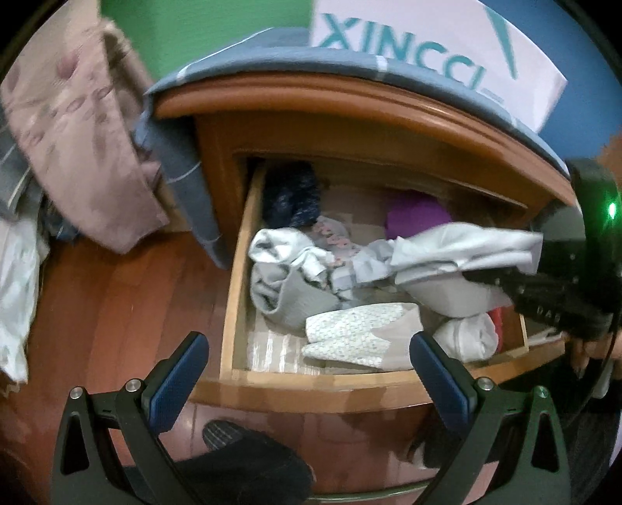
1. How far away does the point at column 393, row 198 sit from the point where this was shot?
14.9 in.
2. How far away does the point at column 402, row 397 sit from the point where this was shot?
5.0 in.
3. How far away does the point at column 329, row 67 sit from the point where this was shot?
4.4 in.
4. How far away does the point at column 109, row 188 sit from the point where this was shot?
15.1 in.
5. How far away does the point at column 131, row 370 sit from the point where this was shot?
16.4 in.
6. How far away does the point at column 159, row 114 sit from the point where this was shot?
4.8 in.
